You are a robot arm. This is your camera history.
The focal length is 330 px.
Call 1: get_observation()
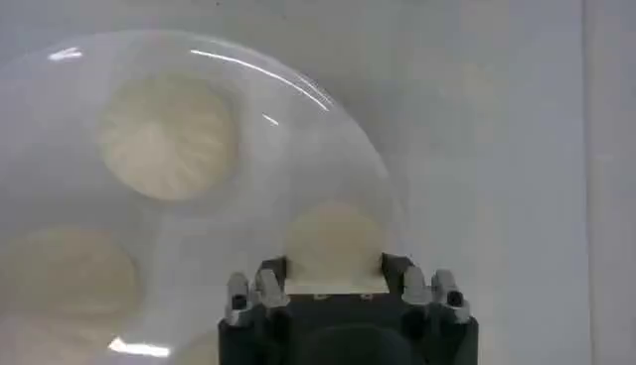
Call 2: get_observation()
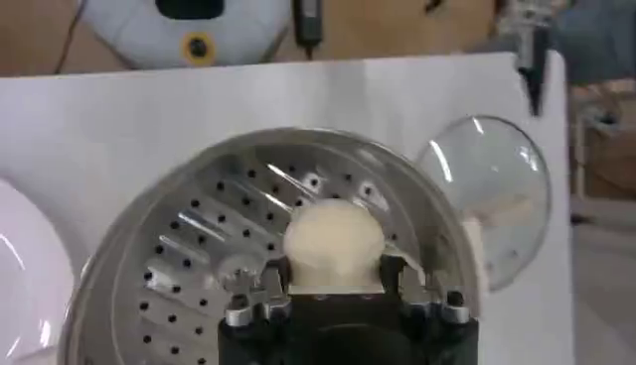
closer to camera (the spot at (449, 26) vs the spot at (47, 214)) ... spot at (47, 214)
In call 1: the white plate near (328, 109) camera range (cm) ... 23
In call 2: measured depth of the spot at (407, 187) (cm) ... 28
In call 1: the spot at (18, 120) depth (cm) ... 18
